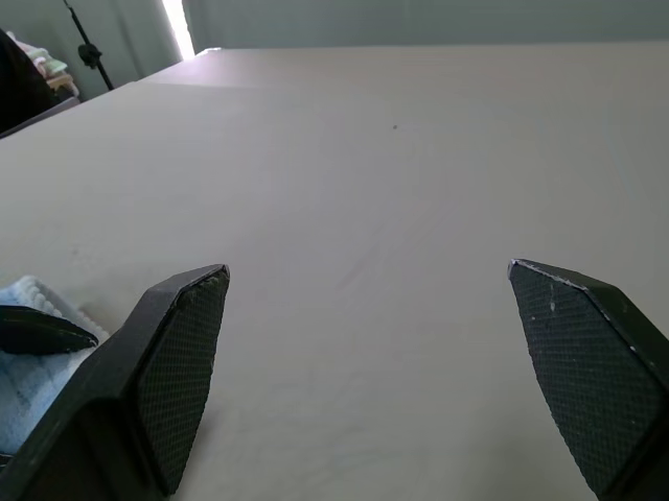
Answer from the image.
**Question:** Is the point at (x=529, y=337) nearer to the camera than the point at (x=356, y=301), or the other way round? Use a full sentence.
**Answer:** Of the two, the point at (x=356, y=301) and the point at (x=529, y=337), the one nearest the camera is the point at (x=529, y=337).

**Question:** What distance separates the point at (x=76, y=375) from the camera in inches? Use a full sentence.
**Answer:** The photo places the point at (x=76, y=375) at a depth of 2.4 inches.

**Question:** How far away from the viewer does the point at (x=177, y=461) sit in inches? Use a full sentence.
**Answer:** Seen from the camera, the point at (x=177, y=461) lies at a depth of 2.8 inches.

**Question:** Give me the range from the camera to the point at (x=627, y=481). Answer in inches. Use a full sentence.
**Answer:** The point at (x=627, y=481) appears at a camera distance of 2.5 inches.

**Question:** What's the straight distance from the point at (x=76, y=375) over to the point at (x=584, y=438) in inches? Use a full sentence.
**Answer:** The distance of the point at (x=76, y=375) from the point at (x=584, y=438) is about 3.4 inches.

